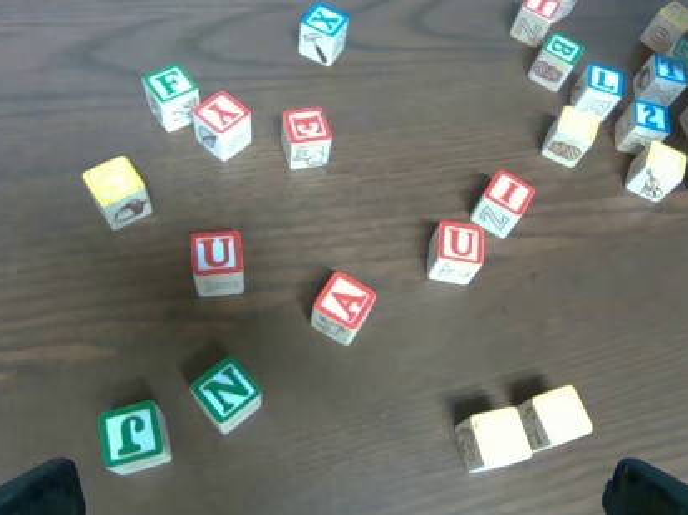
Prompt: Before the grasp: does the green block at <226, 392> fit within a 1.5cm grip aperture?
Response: no

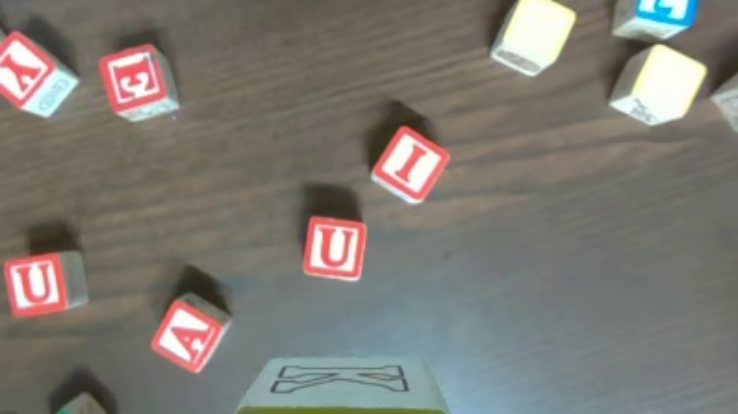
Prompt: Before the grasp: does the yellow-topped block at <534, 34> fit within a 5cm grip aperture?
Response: yes

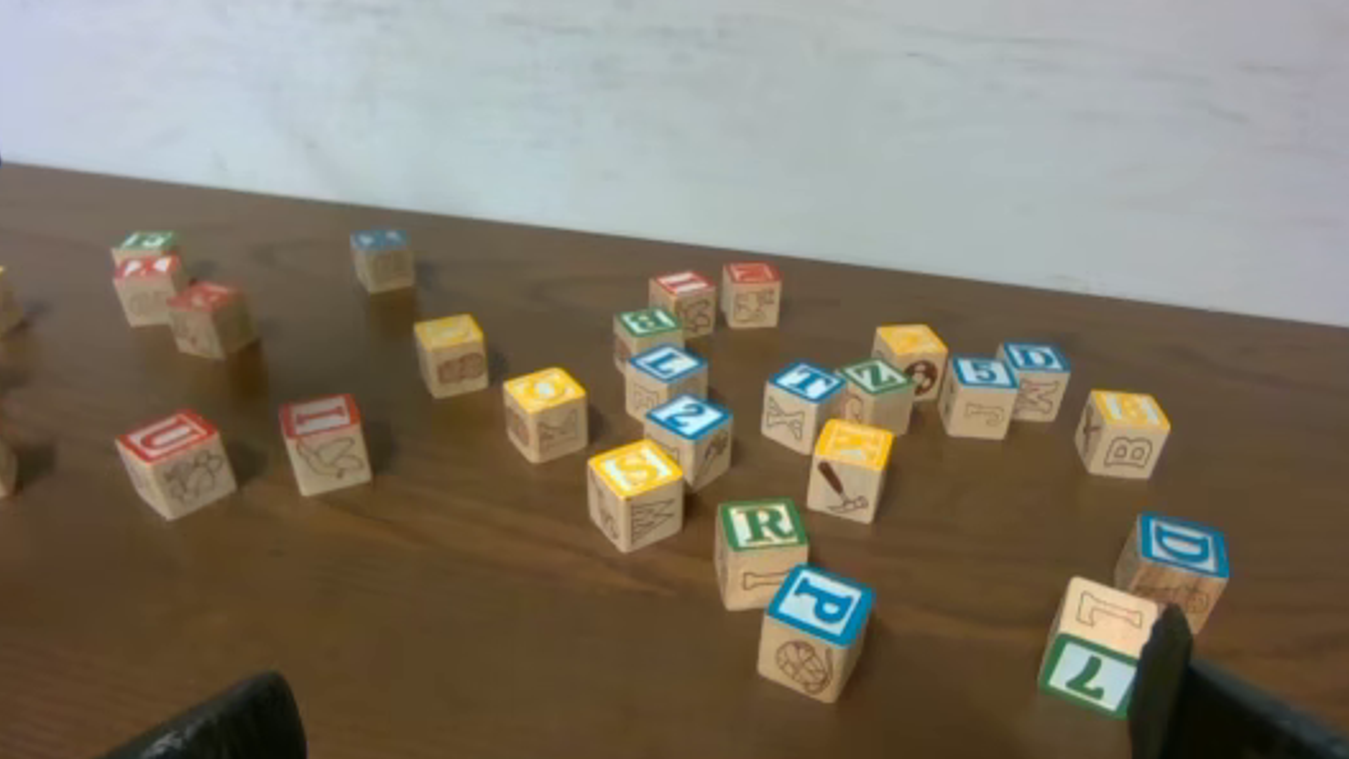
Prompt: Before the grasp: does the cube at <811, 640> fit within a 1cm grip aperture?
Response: no

